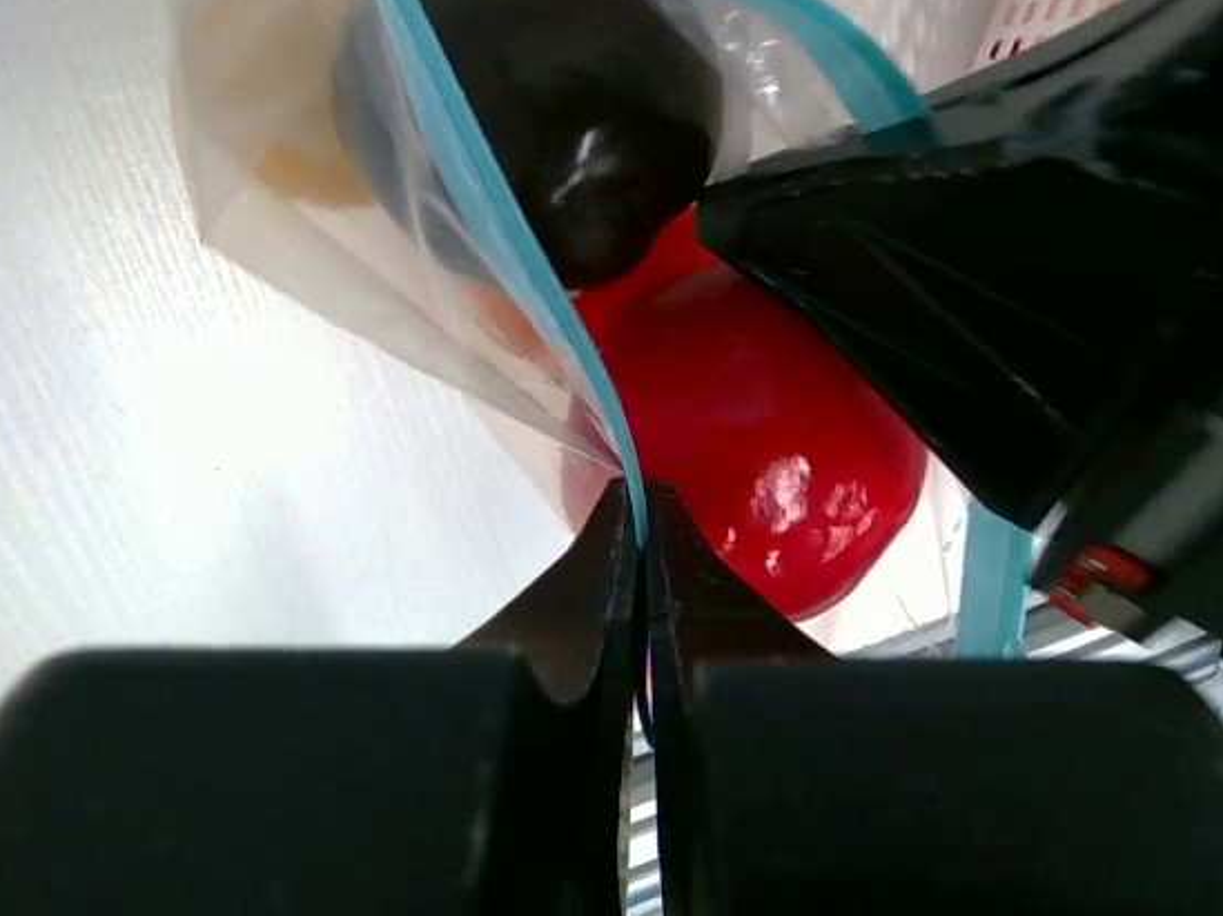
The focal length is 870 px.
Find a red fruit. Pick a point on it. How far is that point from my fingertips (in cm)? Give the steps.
Where the fingertips would meet: at (649, 502), depth ≈ 14.9 cm
Red fruit: at (798, 471), depth ≈ 15.3 cm
Ahead = object depth - fingertip depth = 15.3 - 14.9 = 0.4 cm
Right of the fingertips ≈ 2.6 cm
Down from the fingertips ≈ -0.5 cm
Distance = √(ahead² + right² + down²) = √(0.4² + 2.6² + (-0.5)²) = 2.7 cm
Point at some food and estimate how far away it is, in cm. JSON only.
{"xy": [595, 101], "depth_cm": 15.8}
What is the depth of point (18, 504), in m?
0.254
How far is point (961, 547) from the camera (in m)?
0.389
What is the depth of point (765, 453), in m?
0.152
